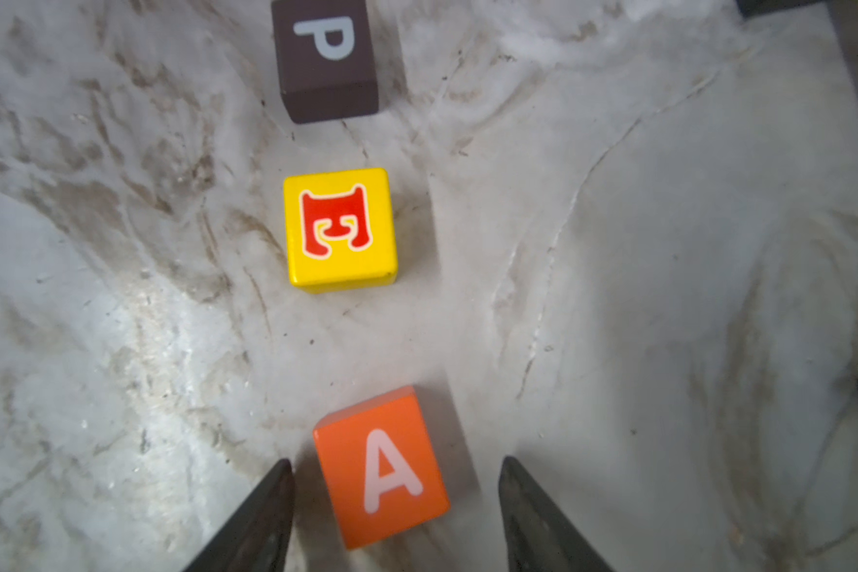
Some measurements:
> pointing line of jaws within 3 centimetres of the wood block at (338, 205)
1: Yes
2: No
2
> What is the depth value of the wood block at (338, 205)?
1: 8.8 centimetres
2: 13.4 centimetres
1
